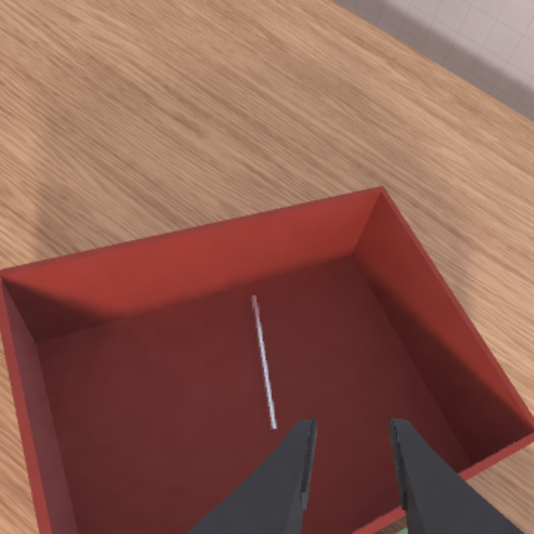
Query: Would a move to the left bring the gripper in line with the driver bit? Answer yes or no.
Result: Yes.
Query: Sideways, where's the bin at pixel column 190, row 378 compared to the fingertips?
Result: Left by 8.4cm.
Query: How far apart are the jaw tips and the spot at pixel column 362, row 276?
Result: 20.3cm.
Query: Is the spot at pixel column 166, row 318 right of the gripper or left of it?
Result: Left.
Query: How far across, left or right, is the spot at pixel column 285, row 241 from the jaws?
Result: Left by 3.7cm.
